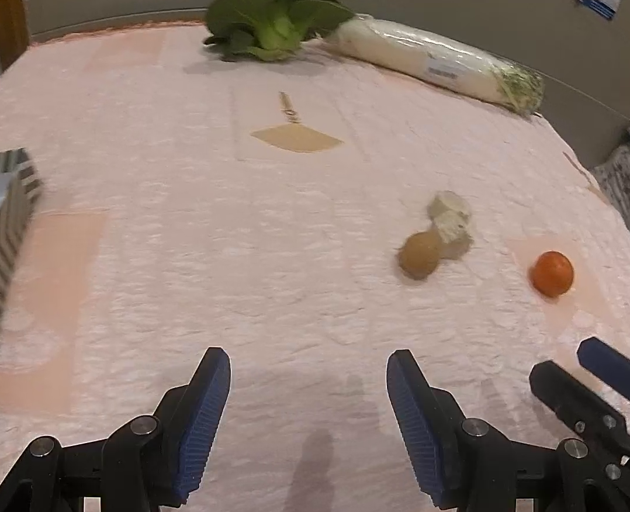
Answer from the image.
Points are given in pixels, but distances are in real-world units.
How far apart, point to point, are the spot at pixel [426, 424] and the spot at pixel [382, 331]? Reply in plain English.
Straight-line distance, the spot at pixel [426, 424] to the spot at pixel [382, 331]: 0.116 meters.
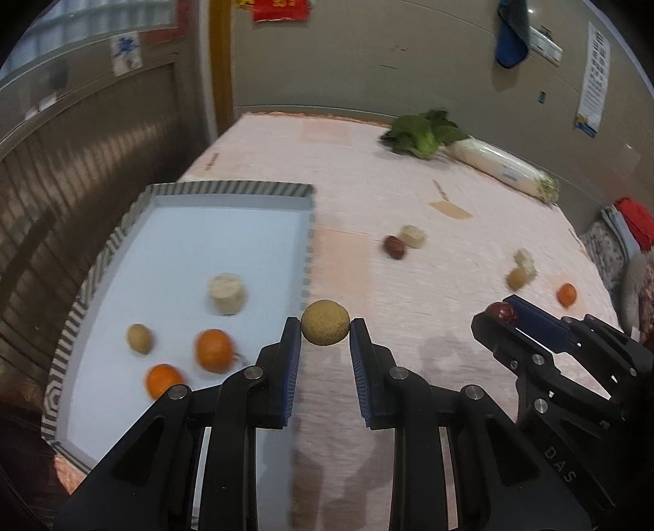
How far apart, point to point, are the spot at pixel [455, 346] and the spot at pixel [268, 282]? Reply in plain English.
Straight-line distance, the spot at pixel [455, 346] to the spot at pixel [268, 282]: 0.186 meters.
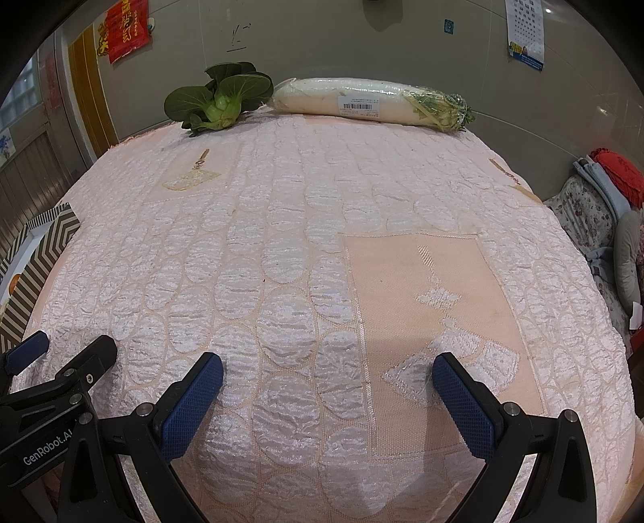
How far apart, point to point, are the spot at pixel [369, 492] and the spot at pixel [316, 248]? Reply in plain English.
Straight-line distance, the spot at pixel [369, 492] to the spot at pixel [316, 248]: 0.138 meters.
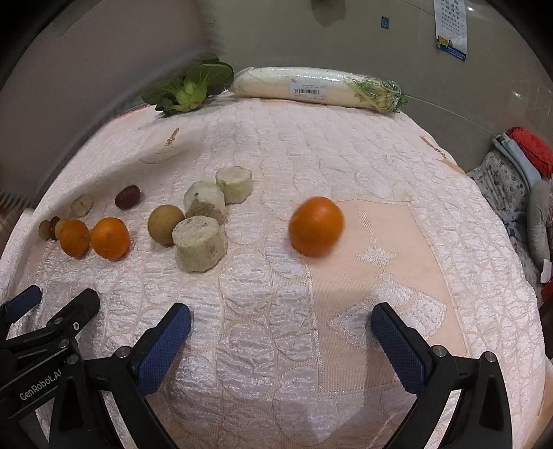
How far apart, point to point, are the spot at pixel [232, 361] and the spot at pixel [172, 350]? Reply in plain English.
Straight-line distance, the spot at pixel [232, 361] to the spot at pixel [172, 350]: 0.031 meters.
